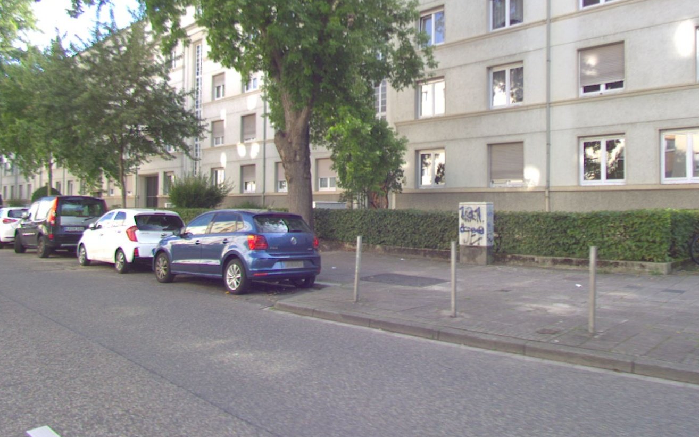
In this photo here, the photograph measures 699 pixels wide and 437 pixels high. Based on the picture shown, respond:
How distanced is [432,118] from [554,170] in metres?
5.90

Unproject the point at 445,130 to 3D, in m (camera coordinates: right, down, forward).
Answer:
(4.02, -3.57, 21.79)

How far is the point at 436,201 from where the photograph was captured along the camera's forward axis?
22.2 m

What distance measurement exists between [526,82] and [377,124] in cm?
705

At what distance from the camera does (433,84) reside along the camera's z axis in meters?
22.6

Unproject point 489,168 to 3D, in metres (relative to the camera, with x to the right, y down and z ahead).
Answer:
(5.54, -1.90, 20.50)

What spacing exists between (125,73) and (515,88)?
1713 cm

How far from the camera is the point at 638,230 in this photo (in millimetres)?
9773

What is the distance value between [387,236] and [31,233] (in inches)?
424

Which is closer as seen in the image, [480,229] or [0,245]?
[480,229]

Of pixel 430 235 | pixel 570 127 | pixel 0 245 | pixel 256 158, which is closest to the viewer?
pixel 430 235

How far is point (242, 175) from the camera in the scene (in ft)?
110

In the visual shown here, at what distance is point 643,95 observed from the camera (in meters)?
16.1

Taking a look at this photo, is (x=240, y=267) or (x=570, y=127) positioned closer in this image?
(x=240, y=267)

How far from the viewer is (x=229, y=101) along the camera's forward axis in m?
34.1

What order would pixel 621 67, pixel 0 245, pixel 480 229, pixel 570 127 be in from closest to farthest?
pixel 480 229
pixel 621 67
pixel 570 127
pixel 0 245

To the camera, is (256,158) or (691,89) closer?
(691,89)

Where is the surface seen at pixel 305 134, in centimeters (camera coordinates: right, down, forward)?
(-125, -236, 1530)

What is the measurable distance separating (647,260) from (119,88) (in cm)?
2077

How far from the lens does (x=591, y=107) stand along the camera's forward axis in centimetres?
1737

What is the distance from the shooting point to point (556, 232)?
11.0 metres

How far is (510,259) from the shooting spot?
460 inches

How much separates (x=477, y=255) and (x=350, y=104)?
5624 mm
